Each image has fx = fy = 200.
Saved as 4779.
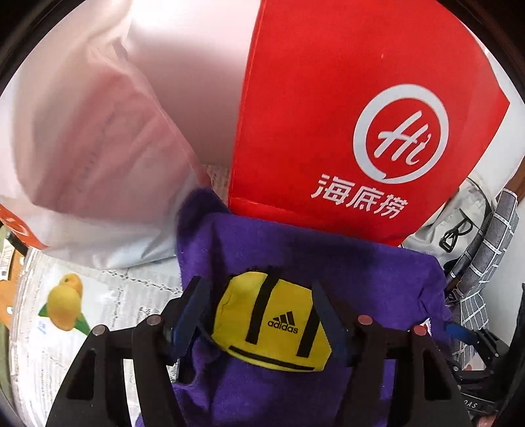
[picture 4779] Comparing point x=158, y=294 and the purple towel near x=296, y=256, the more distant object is the purple towel near x=296, y=256.
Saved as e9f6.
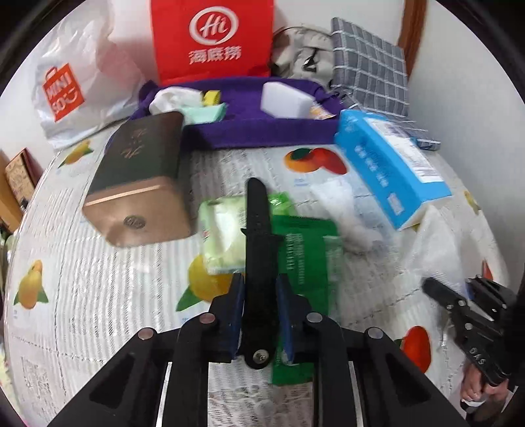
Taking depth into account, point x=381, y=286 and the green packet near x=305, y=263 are 3.2 inches apart.
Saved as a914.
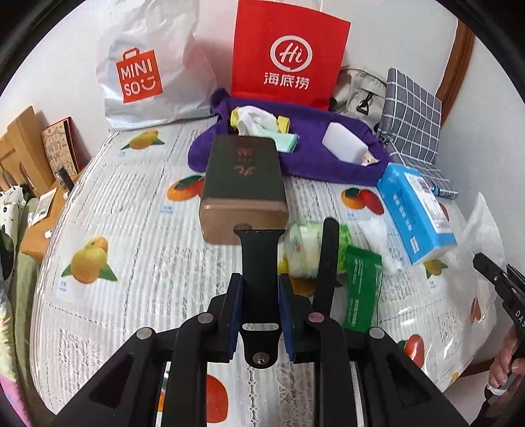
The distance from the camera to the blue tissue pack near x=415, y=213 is 8.7 inches.
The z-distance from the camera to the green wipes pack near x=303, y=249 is 7.9 inches.
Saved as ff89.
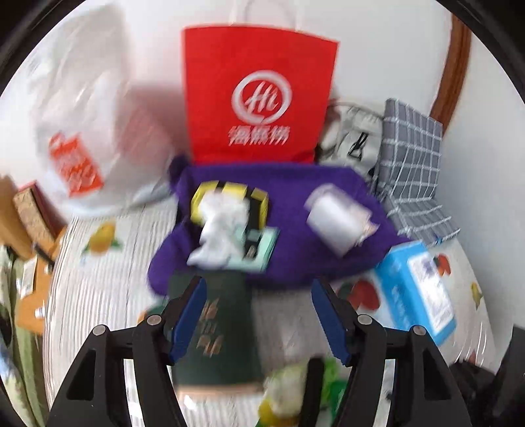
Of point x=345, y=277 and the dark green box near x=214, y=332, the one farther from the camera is point x=345, y=277.
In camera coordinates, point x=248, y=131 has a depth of 11.7 inches.
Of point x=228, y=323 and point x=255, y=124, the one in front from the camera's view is point x=228, y=323.
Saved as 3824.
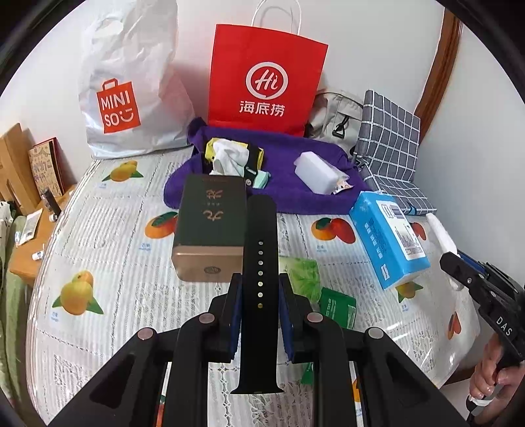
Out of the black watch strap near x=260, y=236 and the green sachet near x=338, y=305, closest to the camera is the black watch strap.
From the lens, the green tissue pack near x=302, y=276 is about 9.0 inches away.
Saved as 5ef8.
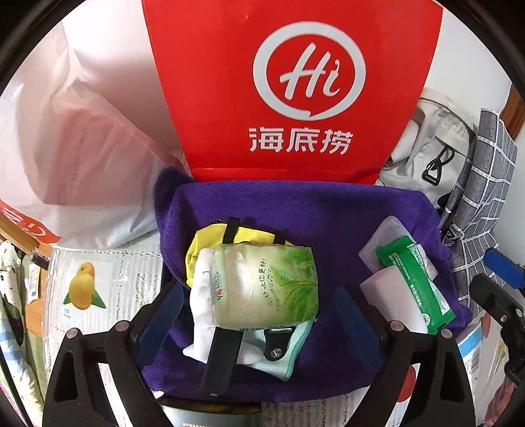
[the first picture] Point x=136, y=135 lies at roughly 3.6 inches from the camera.
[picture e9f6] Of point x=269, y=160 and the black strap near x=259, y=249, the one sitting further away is point x=269, y=160.
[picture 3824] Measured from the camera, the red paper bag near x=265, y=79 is 12.8 inches away.
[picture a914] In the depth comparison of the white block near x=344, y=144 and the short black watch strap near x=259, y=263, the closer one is the short black watch strap.
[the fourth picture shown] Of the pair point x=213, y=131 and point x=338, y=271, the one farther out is point x=213, y=131.
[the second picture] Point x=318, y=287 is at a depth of 5.0 inches.
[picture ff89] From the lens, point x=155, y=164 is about 10.6 inches away.
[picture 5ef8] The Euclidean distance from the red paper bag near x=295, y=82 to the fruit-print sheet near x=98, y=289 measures 11.6 inches.
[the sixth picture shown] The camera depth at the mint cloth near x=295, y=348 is 6.2 inches.
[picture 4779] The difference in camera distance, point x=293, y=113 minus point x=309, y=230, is -3.4 inches.
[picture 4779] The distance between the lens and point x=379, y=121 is 3.9 inches.
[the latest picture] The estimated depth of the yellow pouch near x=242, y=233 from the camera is 7.5 inches.
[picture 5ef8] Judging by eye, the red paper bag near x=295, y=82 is 4.6 inches from the camera.
